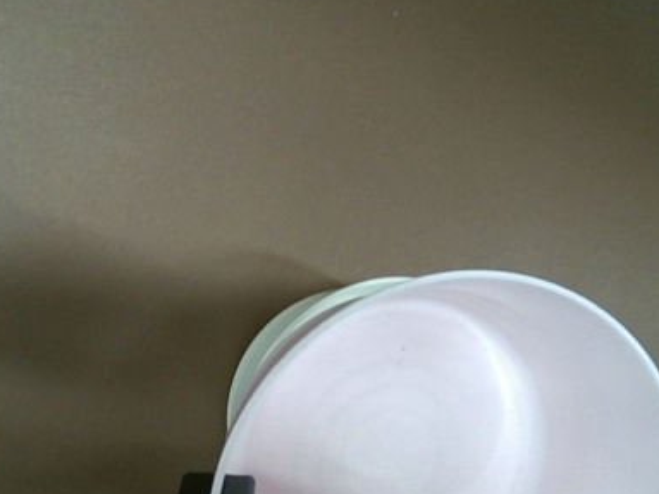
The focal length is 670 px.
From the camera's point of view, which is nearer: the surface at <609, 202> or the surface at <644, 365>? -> surface at <644, 365>
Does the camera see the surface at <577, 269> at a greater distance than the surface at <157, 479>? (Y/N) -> Y
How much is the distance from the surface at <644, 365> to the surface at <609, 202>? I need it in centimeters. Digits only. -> 20.9
